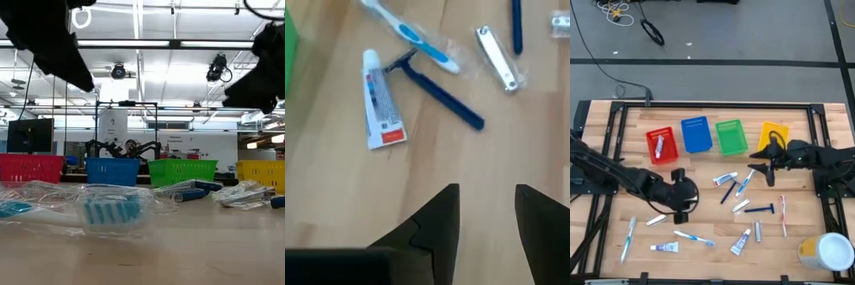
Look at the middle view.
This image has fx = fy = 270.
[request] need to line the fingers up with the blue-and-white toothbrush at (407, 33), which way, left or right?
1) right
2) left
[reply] 2
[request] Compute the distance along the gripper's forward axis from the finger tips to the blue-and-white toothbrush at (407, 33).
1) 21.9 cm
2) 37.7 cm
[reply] 1
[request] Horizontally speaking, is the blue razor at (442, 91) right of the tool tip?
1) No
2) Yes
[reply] 1
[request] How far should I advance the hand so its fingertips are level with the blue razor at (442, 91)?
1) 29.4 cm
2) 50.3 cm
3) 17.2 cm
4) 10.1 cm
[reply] 3
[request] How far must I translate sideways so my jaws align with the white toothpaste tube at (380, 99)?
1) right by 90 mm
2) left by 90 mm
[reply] 2
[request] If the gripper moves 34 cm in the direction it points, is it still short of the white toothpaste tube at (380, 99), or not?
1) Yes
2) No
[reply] 2
